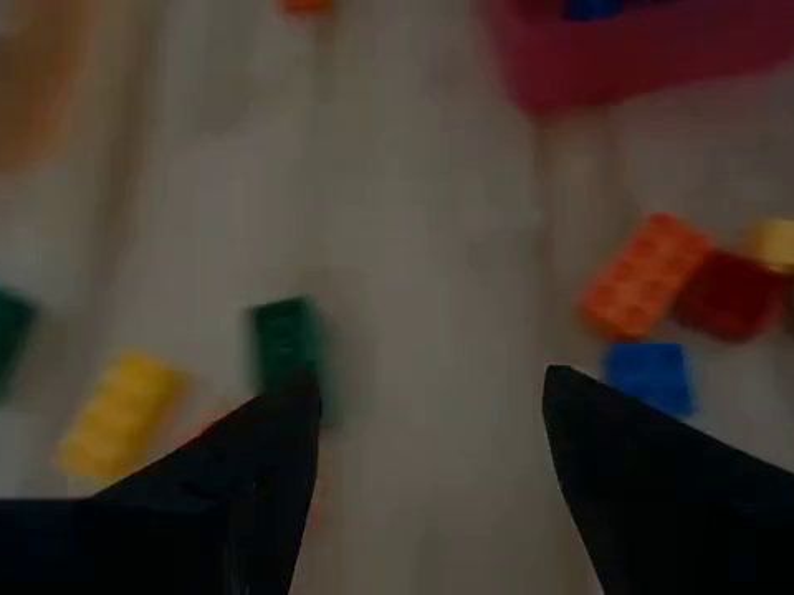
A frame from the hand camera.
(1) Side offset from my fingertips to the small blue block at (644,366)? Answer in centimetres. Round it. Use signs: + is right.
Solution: 10
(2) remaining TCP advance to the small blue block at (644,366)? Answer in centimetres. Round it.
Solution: 12
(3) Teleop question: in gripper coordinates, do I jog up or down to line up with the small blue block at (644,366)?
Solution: down
